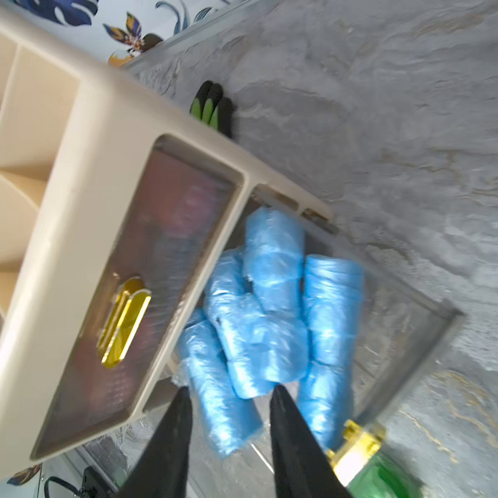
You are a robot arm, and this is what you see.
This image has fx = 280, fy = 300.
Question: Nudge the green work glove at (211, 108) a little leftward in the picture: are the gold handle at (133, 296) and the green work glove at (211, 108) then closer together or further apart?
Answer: closer together

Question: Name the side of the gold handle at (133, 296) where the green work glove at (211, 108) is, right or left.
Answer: right

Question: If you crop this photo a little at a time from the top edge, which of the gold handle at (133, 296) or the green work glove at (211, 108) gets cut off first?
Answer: the green work glove

